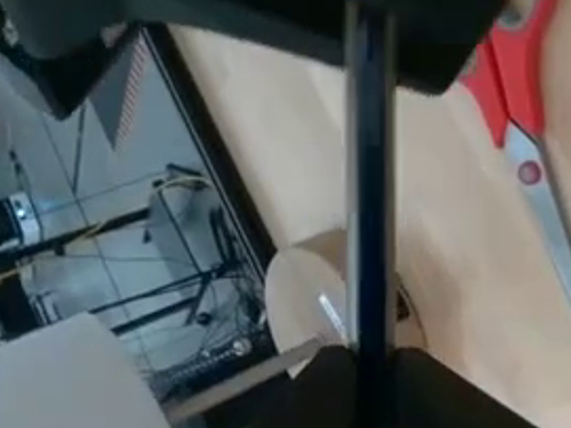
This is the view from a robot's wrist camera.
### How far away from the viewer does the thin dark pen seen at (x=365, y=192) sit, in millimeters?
101

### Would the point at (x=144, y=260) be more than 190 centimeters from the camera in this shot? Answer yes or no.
Yes.

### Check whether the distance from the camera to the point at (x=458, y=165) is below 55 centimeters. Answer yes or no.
Yes.

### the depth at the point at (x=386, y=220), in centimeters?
10.2

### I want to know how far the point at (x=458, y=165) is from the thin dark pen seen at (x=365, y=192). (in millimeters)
255

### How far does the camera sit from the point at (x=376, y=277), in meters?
0.101

